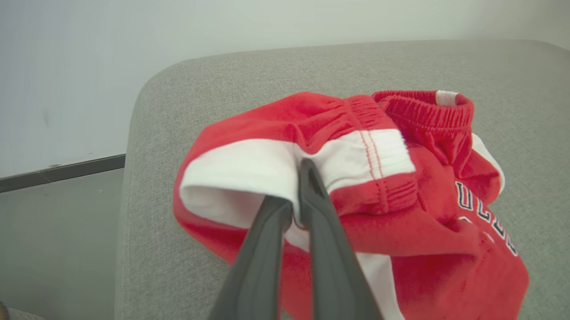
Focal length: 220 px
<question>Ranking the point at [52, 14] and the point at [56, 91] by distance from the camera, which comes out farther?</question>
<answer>The point at [56, 91]</answer>
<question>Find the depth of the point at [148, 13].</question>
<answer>Approx. 0.33 m</answer>
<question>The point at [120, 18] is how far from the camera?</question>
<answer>Approx. 0.32 m</answer>
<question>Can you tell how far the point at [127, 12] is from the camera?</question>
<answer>Approx. 0.32 m</answer>
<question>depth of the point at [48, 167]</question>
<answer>Approx. 0.49 m</answer>
